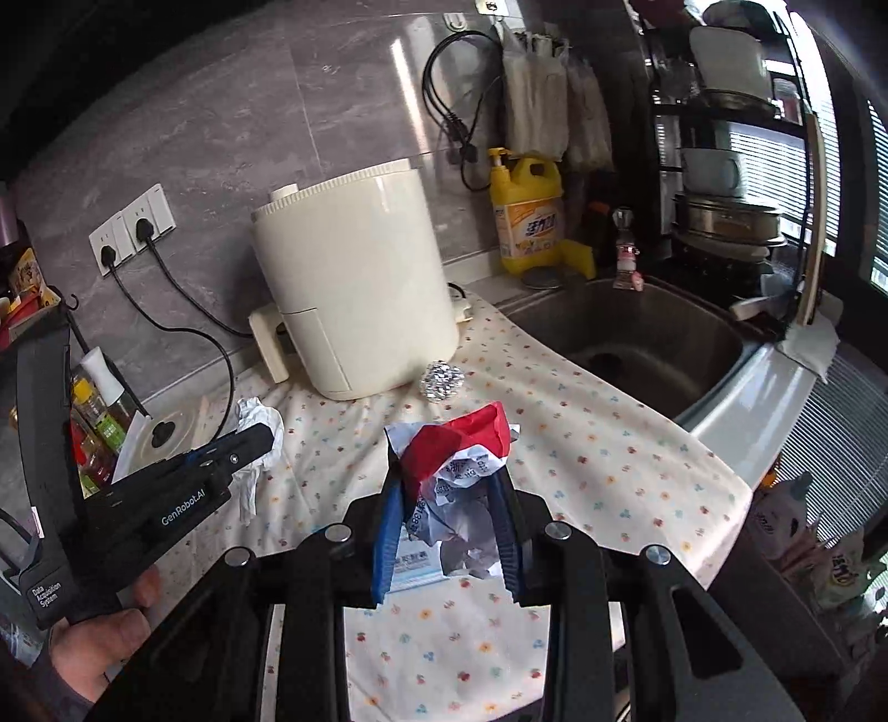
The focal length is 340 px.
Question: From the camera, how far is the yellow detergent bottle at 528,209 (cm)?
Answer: I'd estimate 53.2 centimeters.

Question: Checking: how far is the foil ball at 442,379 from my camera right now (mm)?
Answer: Looks like 359 millimeters.

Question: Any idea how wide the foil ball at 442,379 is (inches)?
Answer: I'd put it at 1.6 inches.

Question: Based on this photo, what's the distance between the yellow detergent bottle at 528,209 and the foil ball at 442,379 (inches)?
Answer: Best guess: 14.9 inches.

